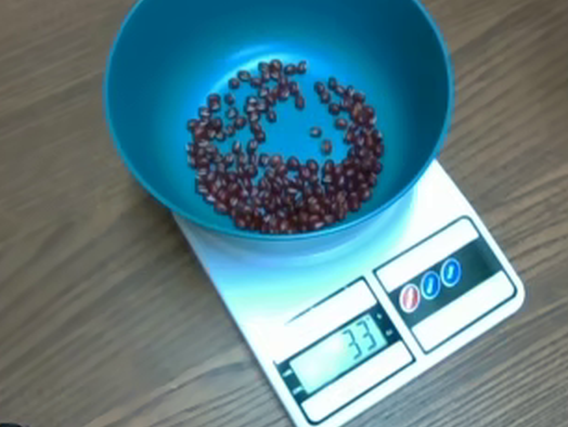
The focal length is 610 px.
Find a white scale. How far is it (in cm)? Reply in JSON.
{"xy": [359, 303], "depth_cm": 33.7}
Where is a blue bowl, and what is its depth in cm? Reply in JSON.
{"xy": [281, 0], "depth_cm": 34.1}
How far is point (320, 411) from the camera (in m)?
0.321
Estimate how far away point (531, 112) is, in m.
0.408
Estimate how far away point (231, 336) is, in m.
0.348
